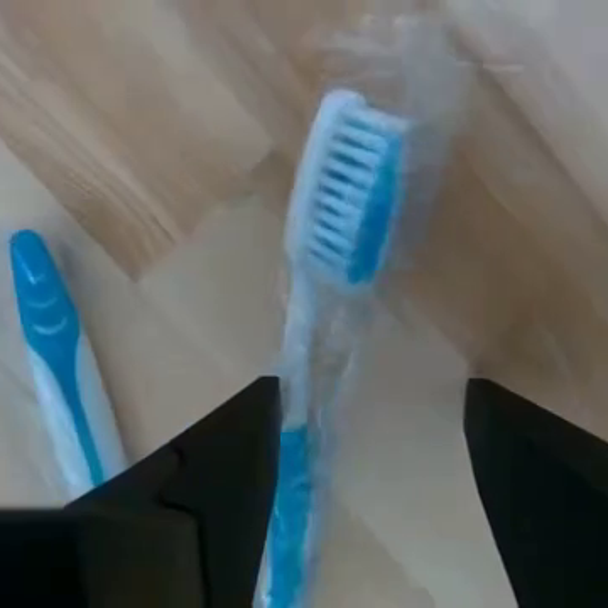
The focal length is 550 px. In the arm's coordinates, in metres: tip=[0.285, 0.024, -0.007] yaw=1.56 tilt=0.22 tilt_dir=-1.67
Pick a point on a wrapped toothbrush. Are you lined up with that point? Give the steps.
Wrapped toothbrush: at (330, 254)
Spot straight below the gripper: (376, 390)
Gap right in the picture ~ -0.009 m
Gap up in the picture ~ 0.030 m
Picture right, in the arm's axes = (cos(yaw), sin(yaw)) = (cos(1.56), sin(1.56)) = (0.011, 1.000)
Picture up, in the arm's axes = (-sin(yaw), cos(yaw)) = (-1.000, 0.011)
Move = gap right * picture right + gap up * picture up = -0.009 * (0.011, 1.000) + 0.030 * (-1.000, 0.011) = (-0.030, -0.009) m
New position = tip + move = (0.285, 0.024) + (-0.030, -0.009) = (0.255, 0.015) m
Distance to move = sqrt((-0.030)**2 + (-0.009)**2) = 0.031 m
Lined up (within 0.02 m)? 0.031 >= 0.02, so no
